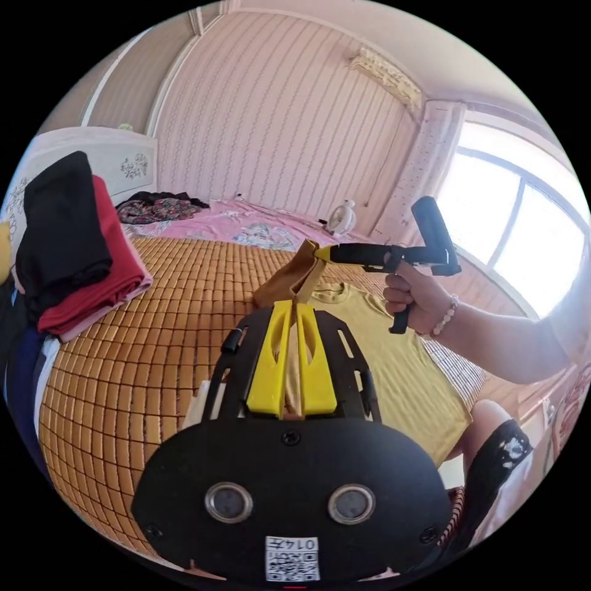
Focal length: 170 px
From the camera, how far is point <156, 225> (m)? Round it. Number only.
0.59
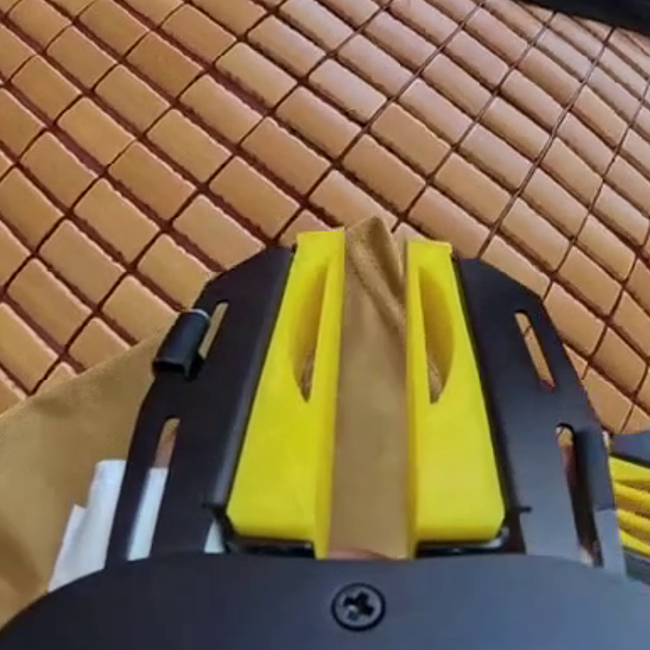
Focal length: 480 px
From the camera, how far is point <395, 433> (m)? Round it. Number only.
0.22
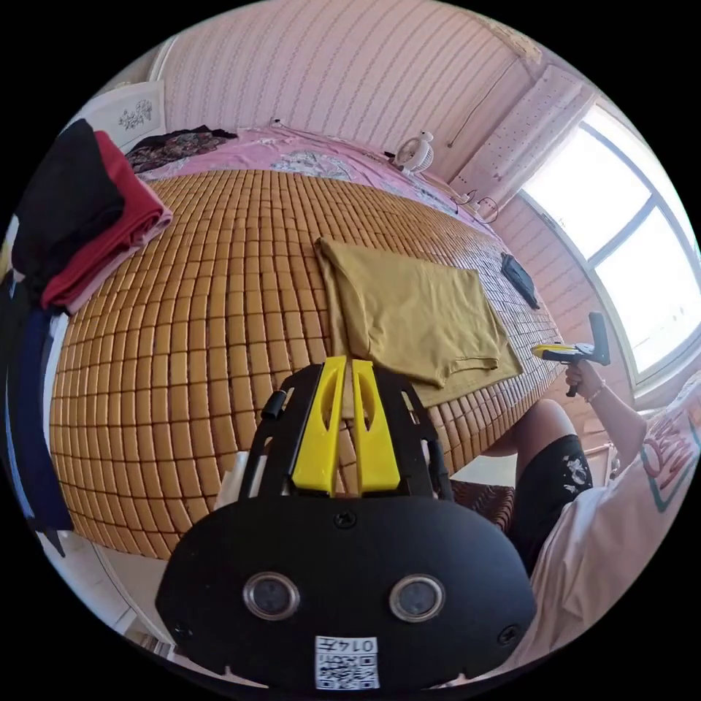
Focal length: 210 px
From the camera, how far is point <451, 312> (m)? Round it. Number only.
0.39
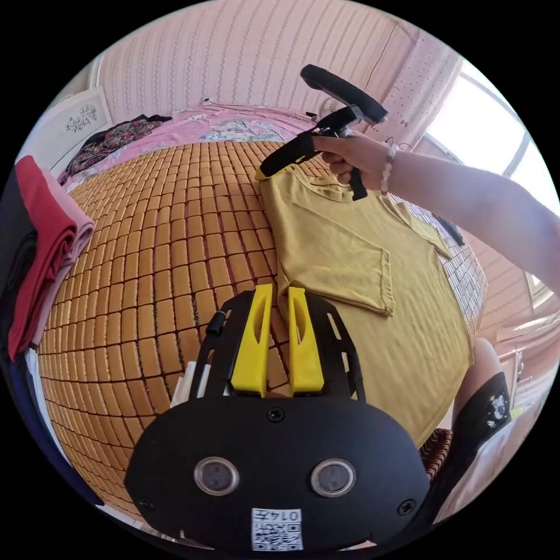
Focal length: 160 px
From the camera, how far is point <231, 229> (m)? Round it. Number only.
0.21
